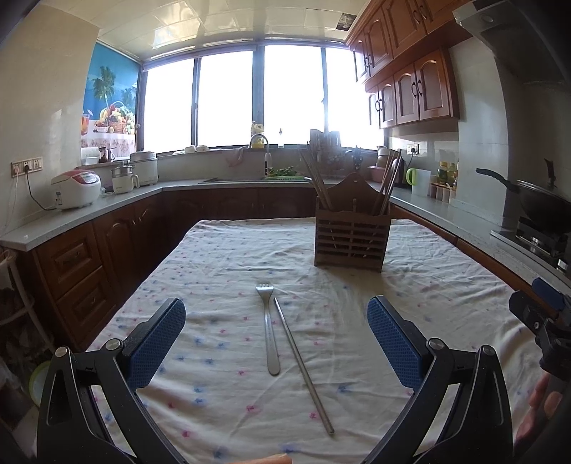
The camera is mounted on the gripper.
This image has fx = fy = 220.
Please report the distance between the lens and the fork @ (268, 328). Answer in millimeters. 266
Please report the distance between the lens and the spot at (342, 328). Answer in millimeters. 261
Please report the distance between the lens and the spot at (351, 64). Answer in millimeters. 1609
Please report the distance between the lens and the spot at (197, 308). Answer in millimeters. 299
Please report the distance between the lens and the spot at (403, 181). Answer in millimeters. 1405
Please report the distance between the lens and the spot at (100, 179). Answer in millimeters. 1284
